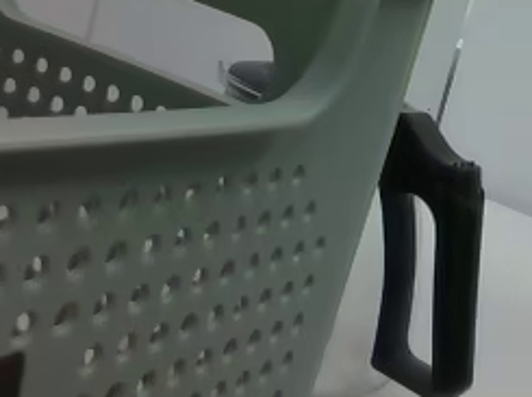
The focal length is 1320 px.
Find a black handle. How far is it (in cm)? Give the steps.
Location: (426, 170)
Edge pixels: (422, 395), (435, 124)
Span in pixels = √((435 - 422)² + (395 - 124)²) = 271 px
Actual span ≈ 10.5 cm
Distance from the camera = focal length × actual span / span in pixels = 1320 × 10.5 / 271 = 51.1 cm
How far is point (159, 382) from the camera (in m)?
0.28
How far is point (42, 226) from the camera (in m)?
0.23
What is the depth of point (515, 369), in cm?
62.3
